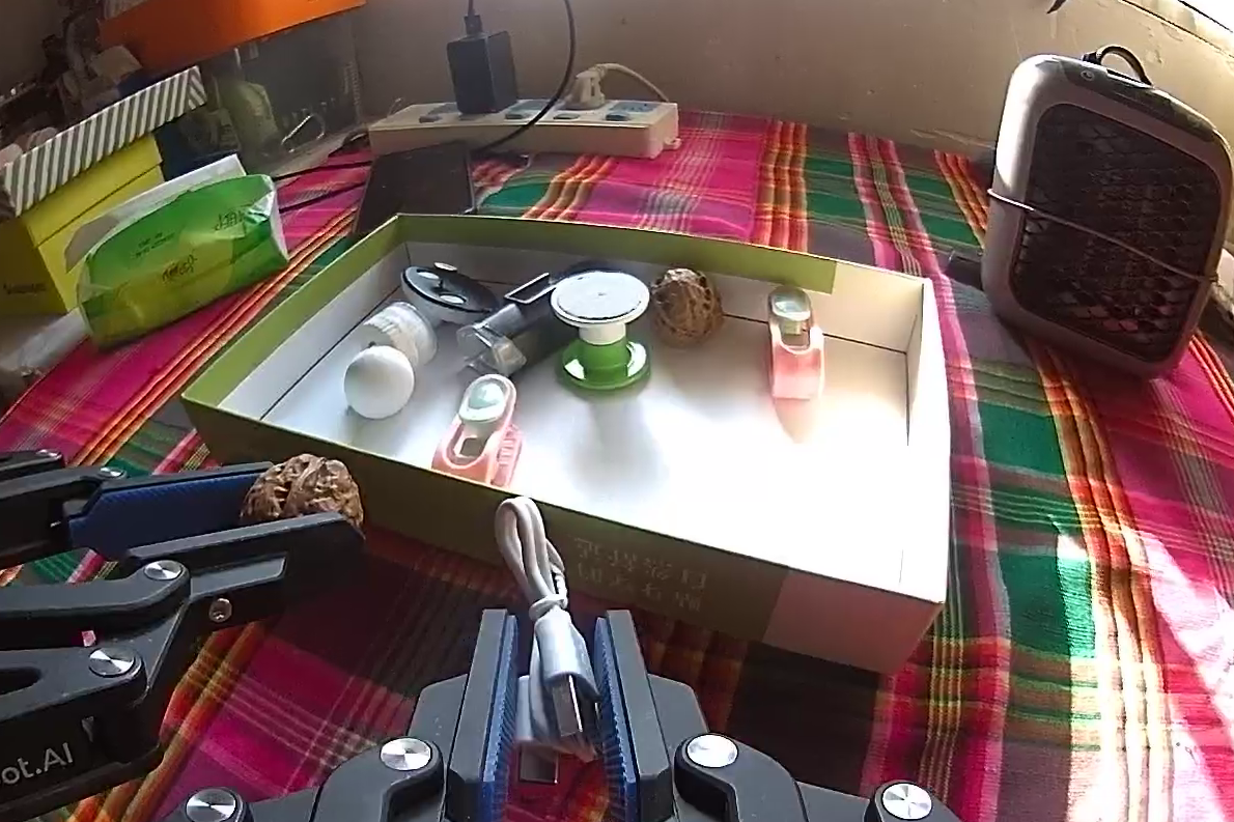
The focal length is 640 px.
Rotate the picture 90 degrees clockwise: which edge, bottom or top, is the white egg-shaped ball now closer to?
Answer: top
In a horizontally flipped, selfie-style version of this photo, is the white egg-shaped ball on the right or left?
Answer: right
